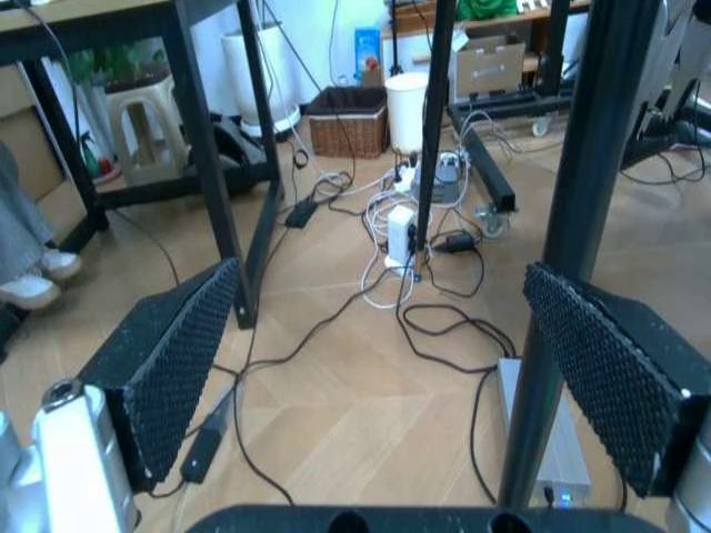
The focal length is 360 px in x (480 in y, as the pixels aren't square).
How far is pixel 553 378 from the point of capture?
0.39 m

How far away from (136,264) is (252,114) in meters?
1.02

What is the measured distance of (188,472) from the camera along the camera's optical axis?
0.83 m

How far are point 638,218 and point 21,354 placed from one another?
220.1 centimetres

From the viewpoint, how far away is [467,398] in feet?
2.95

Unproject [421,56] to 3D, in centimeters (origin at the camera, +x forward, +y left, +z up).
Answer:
(215.8, -40.5, 96.8)

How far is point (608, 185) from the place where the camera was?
302mm

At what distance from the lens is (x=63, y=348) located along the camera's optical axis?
120.5 centimetres

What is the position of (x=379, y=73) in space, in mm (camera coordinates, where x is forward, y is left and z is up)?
(2262, -159, 929)

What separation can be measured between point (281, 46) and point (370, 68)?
549 millimetres

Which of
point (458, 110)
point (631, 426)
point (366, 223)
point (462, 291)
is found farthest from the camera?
point (458, 110)

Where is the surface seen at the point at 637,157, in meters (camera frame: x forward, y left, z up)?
(1.175, -0.927, 0.281)

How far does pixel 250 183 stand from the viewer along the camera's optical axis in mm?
1709

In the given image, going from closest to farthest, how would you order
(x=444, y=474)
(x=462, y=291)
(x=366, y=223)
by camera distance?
(x=444, y=474)
(x=462, y=291)
(x=366, y=223)

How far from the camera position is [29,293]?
1.24 metres

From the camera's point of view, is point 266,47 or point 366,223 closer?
point 366,223

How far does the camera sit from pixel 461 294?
115.2 cm

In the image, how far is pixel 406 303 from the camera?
3.788 feet

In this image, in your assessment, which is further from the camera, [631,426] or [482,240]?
[482,240]

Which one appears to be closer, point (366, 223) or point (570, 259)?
point (570, 259)

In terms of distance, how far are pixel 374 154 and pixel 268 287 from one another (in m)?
0.91

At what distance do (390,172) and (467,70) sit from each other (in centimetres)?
68.3

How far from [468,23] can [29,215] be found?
2188mm
